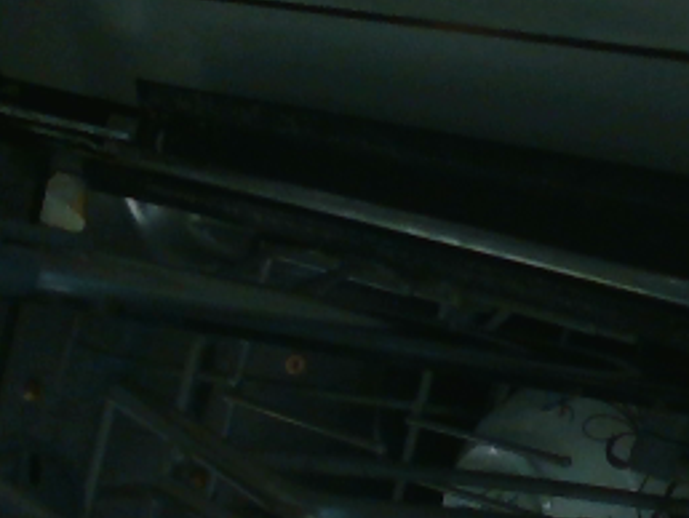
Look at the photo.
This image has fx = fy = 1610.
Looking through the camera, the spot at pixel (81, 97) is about 62.1 centimetres away.
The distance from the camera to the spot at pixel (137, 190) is 60.0 centimetres.
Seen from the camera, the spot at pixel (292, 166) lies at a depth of 51.4 centimetres.
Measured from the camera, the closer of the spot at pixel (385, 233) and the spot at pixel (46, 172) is the spot at pixel (385, 233).
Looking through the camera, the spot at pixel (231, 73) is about 53.6 centimetres away.
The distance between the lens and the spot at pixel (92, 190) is 62.2 centimetres.
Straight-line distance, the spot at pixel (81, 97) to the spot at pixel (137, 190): 4.8 centimetres.
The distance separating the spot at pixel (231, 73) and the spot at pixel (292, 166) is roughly 4.4 centimetres.
